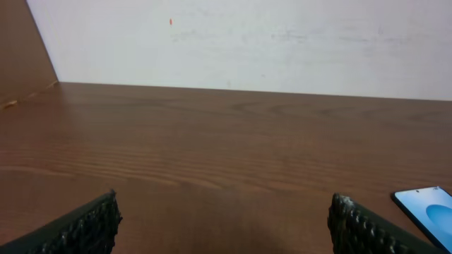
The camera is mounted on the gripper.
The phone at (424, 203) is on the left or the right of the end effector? right
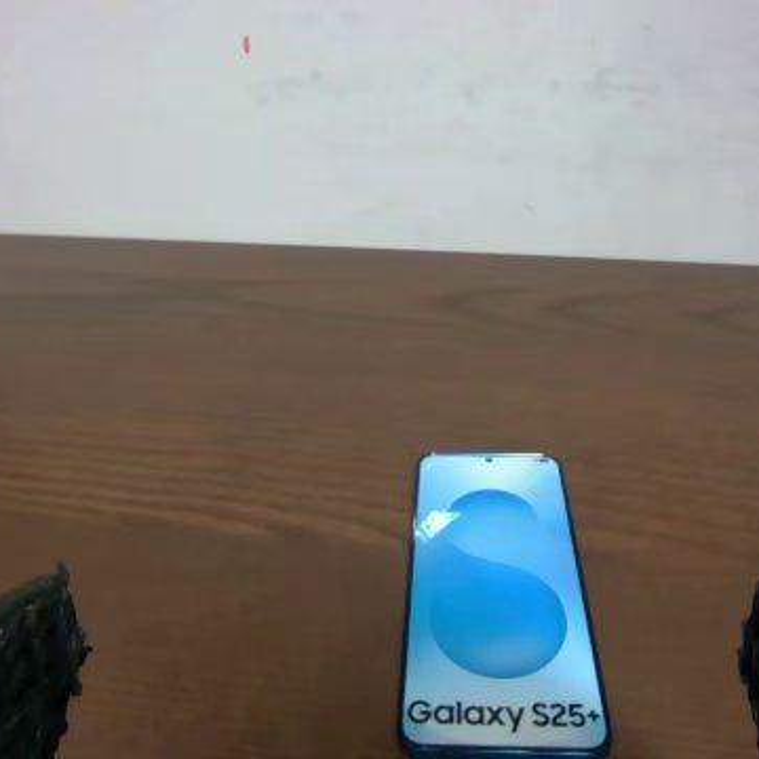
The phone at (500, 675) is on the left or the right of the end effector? right
